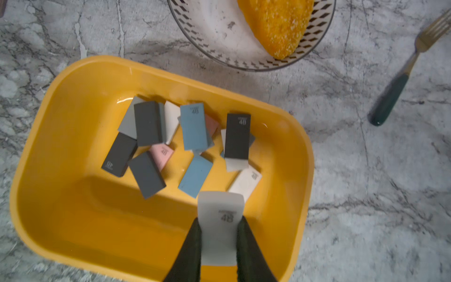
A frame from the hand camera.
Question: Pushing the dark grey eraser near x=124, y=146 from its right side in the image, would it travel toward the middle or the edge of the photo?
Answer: the edge

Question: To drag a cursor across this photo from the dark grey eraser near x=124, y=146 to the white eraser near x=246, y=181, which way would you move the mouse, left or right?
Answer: right

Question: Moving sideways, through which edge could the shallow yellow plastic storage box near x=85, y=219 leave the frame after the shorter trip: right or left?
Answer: left

